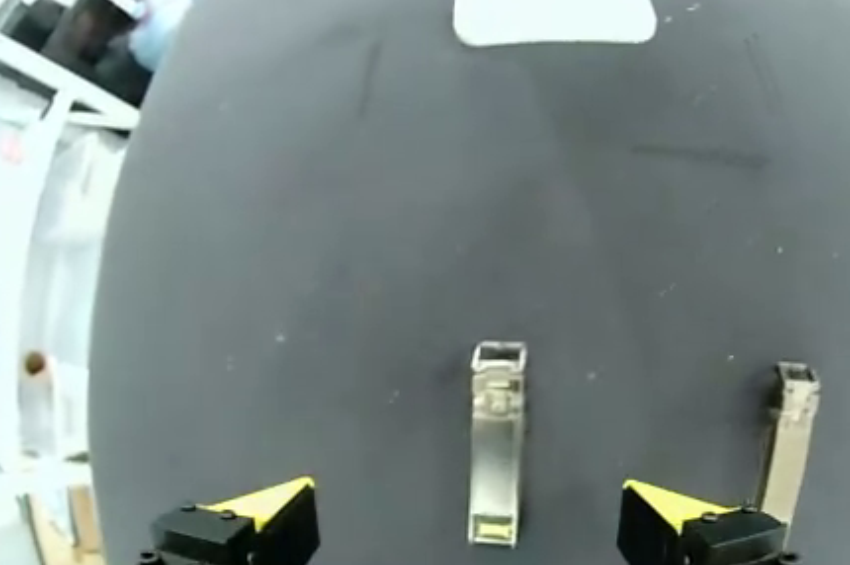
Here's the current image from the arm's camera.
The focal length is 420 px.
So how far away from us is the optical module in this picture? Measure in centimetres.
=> about 11.9 cm
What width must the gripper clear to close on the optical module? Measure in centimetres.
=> about 1.5 cm
